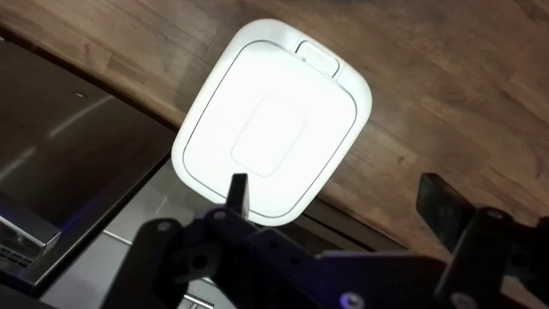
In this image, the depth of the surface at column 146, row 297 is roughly 78mm.
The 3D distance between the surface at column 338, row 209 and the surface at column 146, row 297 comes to 1261mm.
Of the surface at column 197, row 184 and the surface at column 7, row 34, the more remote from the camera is the surface at column 7, row 34.
